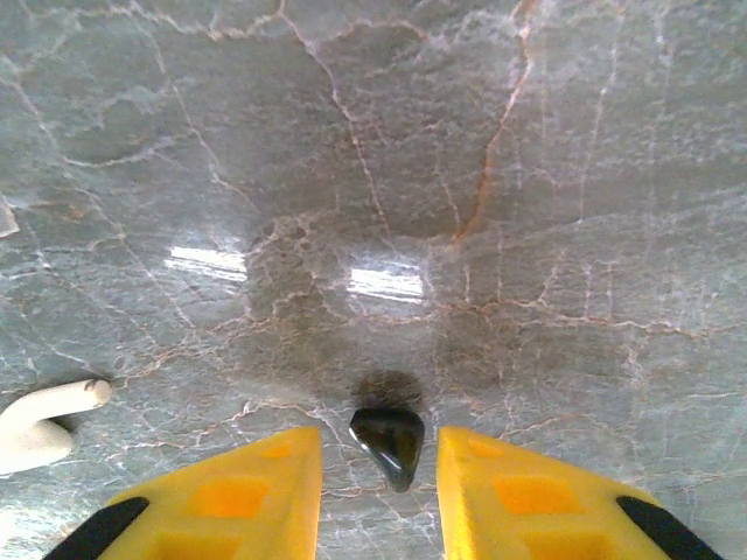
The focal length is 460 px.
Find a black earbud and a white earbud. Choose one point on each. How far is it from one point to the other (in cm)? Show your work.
Black earbud: pixel (391, 445), depth ~ 9.9 cm
White earbud: pixel (42, 426), depth ~ 10.2 cm
Difference across the image ~ 7.9 cm
Depth difference = 10.2 - 9.9 = 0.3 cm
Distance = sqrt(difference across the image**2 + depth difference**2) = sqrt(7.9**2 + 0.3**2) = 7.9 cm
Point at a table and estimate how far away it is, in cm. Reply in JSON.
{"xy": [374, 140], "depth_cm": 6.9}
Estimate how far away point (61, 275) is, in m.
0.084
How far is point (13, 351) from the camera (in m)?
0.096
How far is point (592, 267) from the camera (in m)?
0.081
